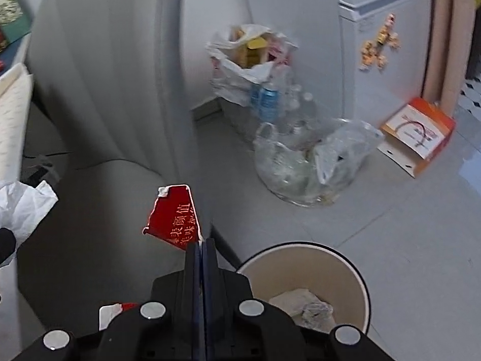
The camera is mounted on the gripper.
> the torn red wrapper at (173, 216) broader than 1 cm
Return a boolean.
true
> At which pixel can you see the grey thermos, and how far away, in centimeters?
not in the image
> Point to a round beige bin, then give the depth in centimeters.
(302, 292), 61 cm
